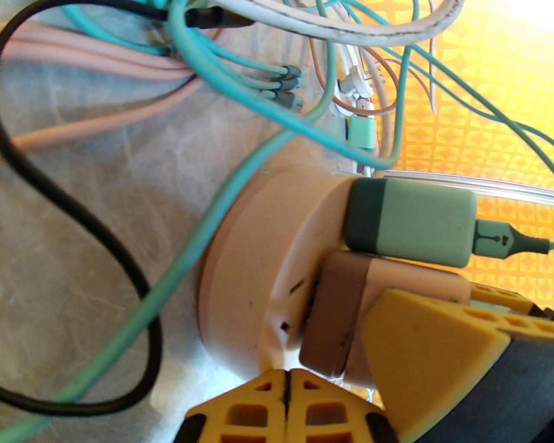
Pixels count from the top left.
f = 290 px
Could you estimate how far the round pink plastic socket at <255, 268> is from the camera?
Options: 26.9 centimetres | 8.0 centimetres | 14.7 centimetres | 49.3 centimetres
8.0 centimetres
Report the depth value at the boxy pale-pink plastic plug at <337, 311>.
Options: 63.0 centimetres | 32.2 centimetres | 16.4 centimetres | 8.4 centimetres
8.4 centimetres
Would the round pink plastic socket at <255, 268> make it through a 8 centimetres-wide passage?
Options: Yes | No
Yes
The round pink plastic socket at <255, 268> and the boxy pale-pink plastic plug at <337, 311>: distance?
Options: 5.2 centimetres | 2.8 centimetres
2.8 centimetres
